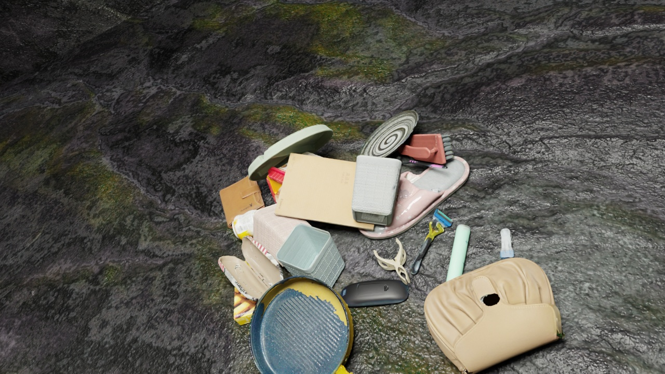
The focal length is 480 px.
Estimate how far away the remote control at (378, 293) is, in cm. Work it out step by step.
Edge pixels: (340, 294), (408, 288)
Physical span across the view ≈ 13.0 cm
Apparent span = √((408 - 340)² + (294 - 288)²) = 68 px
Distance from the camera = focal length · physical span / apparent span = 480 · 13.0 / 68 = 91.8 cm
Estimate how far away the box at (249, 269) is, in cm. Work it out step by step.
Edge pixels: (221, 256), (257, 299)
Physical span across the view ≈ 11.5 cm
Apparent span = √((257 - 221)² + (299 - 256)²) = 56 px
Distance from the camera = focal length · physical span / apparent span = 480 · 11.5 / 56 = 98.6 cm
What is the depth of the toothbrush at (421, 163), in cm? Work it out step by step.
Edge pixels: (396, 157), (446, 168)
Physical span across the view ≈ 11.2 cm
Apparent span = √((446 - 396)² + (168 - 157)²) = 51 px
Distance from the camera = focal length · physical span / apparent span = 480 · 11.2 / 51 = 105.4 cm
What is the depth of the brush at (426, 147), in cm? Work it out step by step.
Edge pixels: (398, 149), (453, 157)
Physical span across the view ≈ 12.2 cm
Apparent span = √((453 - 398)² + (157 - 149)²) = 56 px
Distance from the camera = focal length · physical span / apparent span = 480 · 12.2 / 56 = 104.6 cm
